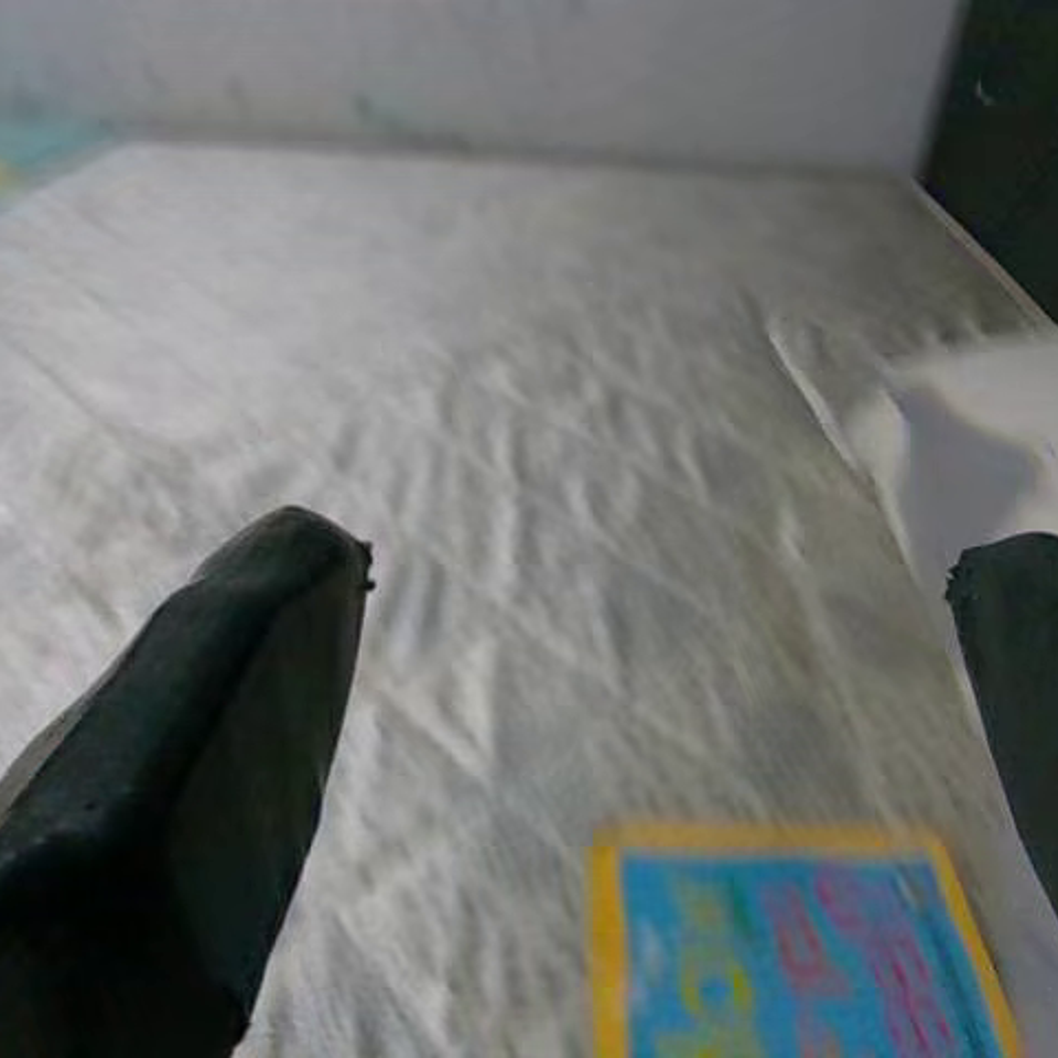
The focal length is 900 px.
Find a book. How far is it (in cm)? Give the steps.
Location: (794, 968)
Edges: (591, 941), (981, 941)
Size in pixels = 981 - 591 = 390 px
Physical size ~ 18.6 cm
Depth = focal length * physical size / size in pixels = 900 * 18.6 / 390 = 42.9 cm
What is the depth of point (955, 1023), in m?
0.396
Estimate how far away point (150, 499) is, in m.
0.646
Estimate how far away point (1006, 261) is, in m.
1.094
